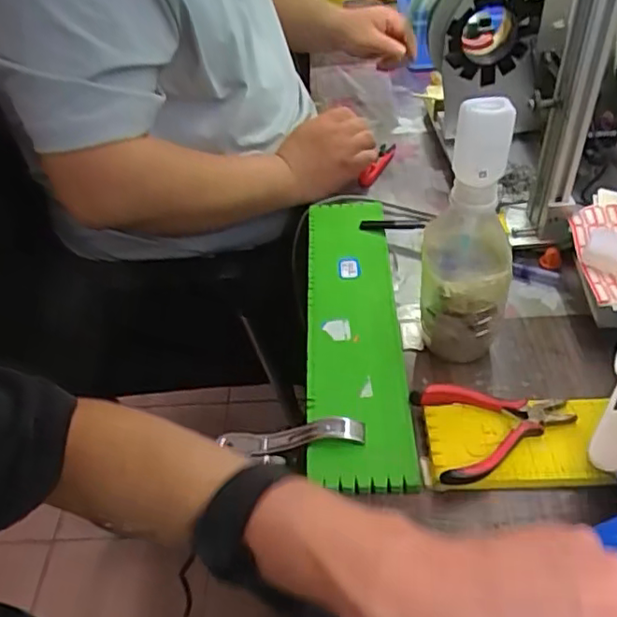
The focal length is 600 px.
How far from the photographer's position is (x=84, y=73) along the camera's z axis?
0.512m

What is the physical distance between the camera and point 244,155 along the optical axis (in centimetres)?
70.5

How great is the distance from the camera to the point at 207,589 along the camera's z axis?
41.68 inches

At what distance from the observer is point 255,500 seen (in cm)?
29.0

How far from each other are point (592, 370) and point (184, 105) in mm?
480

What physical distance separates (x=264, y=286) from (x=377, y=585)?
51.3 cm

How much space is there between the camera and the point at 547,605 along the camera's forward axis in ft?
0.772

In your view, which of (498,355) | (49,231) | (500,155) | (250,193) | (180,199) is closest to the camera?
(500,155)

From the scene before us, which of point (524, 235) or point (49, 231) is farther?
point (49, 231)

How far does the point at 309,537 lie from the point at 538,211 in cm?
45.3

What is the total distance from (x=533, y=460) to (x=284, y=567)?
0.231 meters

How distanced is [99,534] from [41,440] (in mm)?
935

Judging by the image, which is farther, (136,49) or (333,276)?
(333,276)

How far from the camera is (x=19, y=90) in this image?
0.517m

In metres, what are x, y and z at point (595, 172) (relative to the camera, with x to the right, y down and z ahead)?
(0.320, -0.152, 0.674)

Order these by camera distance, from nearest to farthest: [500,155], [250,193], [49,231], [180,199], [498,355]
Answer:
[500,155], [498,355], [180,199], [250,193], [49,231]

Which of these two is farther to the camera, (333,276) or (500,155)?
(333,276)

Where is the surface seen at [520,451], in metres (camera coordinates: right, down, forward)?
(0.153, 0.103, 0.438)

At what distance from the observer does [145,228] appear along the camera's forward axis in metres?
0.610

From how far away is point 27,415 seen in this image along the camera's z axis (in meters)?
0.349

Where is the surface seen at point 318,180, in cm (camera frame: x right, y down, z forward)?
(1.2, -15.6, 74.2)

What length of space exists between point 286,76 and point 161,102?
0.315 m

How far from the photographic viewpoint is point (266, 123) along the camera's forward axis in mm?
765
